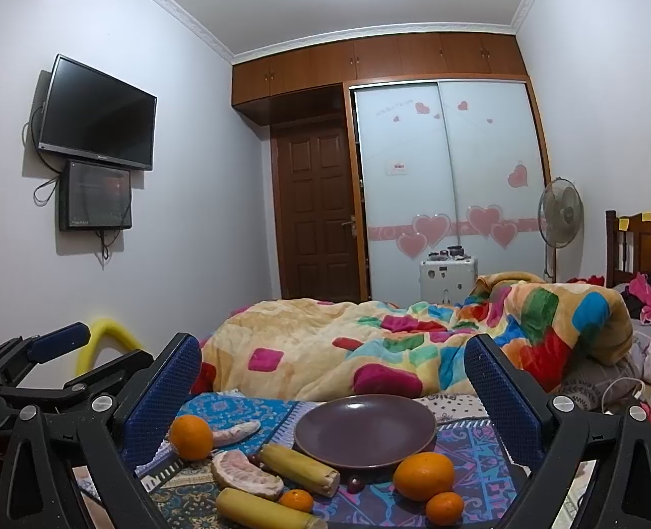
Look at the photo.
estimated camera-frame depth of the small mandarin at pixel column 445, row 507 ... 8.1 inches
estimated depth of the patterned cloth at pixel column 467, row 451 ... 12.3 inches
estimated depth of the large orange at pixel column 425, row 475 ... 9.6 inches
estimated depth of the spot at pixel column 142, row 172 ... 57.3 inches
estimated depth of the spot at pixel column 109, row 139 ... 43.7 inches
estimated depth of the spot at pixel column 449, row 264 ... 71.6 inches
